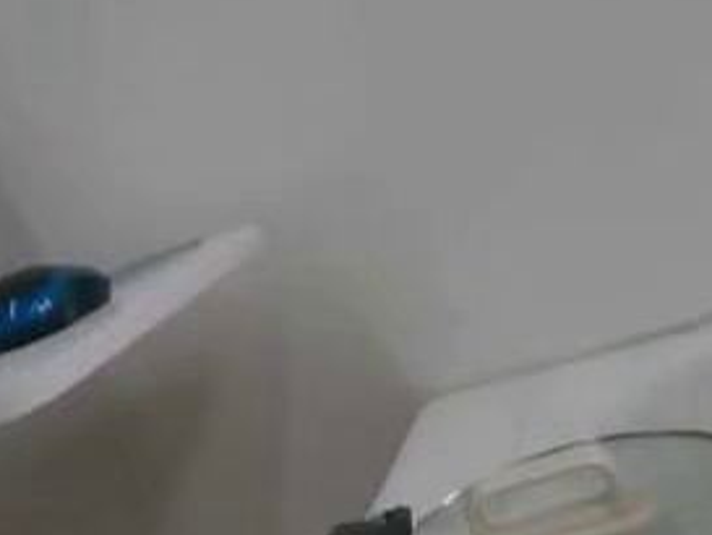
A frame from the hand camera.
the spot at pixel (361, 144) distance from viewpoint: 770 mm.
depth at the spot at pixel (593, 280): 738 mm.
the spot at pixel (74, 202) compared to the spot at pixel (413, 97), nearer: The spot at pixel (413, 97).
